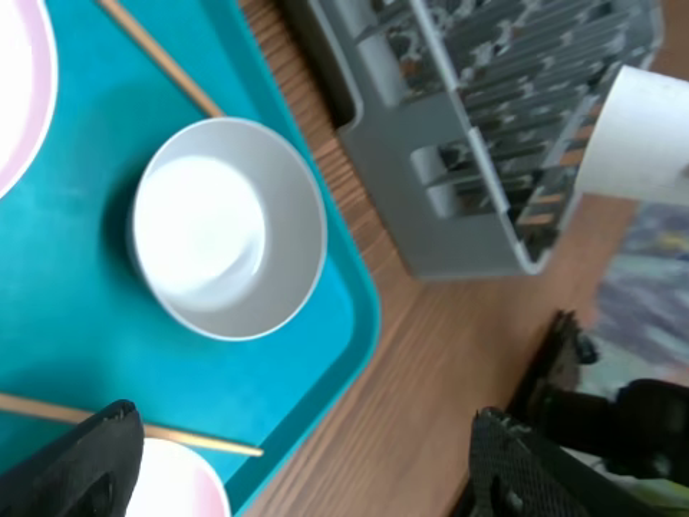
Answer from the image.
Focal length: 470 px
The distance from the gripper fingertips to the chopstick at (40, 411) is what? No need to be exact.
19 cm, roughly.
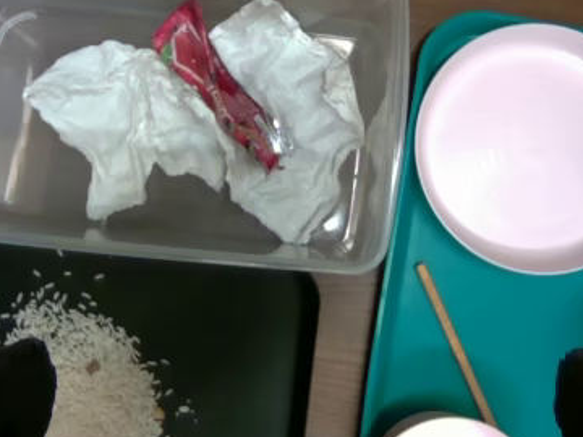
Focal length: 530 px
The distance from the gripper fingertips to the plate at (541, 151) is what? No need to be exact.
37 cm, roughly.
